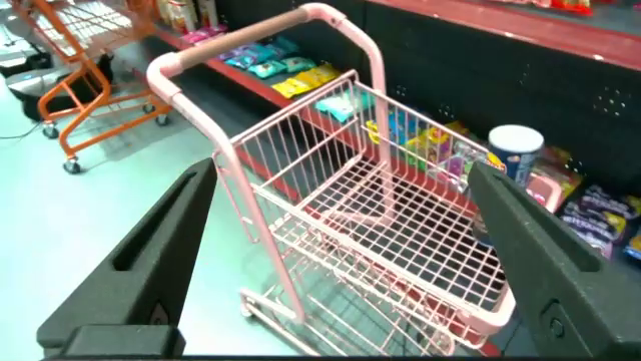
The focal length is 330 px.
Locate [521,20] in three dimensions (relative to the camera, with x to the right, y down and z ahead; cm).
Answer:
(32.2, -26.1, 52.3)

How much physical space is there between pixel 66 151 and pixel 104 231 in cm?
52.7

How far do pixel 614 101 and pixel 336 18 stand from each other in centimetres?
63.5

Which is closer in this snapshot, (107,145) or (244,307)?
(244,307)

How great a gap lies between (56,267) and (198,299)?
61.6 centimetres

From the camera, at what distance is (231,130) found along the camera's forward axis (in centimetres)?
165.2

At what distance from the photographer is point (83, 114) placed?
1.556 m

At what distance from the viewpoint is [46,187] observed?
1575 mm

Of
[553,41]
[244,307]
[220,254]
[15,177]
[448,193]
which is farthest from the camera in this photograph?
[15,177]

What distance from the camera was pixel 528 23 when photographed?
20.39 inches

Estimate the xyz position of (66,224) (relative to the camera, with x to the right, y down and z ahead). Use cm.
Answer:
(-110.3, 17.9, 140.1)

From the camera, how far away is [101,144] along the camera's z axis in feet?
5.829

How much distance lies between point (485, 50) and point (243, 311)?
1024 mm

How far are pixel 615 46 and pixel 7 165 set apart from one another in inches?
94.81

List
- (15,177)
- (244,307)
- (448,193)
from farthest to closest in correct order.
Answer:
1. (15,177)
2. (244,307)
3. (448,193)

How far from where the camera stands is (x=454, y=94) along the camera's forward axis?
38.20 inches

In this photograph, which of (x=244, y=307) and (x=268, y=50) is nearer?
(x=244, y=307)

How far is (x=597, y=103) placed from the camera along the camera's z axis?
0.738m

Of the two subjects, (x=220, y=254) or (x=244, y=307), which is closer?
(x=244, y=307)

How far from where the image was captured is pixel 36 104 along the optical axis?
1897 mm

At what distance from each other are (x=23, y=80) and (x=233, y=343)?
2.065 metres

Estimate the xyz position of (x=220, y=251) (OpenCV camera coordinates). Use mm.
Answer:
(-385, 262, 1253)

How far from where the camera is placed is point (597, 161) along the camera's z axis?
802mm
